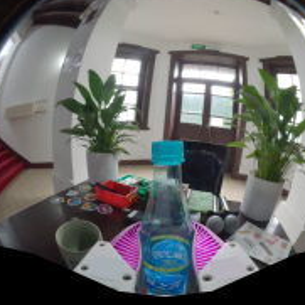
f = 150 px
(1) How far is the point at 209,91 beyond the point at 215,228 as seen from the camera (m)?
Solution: The gap is 3.65 metres.
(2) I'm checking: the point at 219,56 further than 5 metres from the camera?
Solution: No.
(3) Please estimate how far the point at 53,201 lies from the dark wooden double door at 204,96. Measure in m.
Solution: roughly 4.57 metres
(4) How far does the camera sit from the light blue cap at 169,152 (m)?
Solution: Roughly 0.11 metres.
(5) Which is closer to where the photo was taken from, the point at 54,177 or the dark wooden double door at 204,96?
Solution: The point at 54,177 is the nearer one.
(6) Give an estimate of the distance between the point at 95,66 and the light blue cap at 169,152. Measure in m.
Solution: I get 1.77 metres.
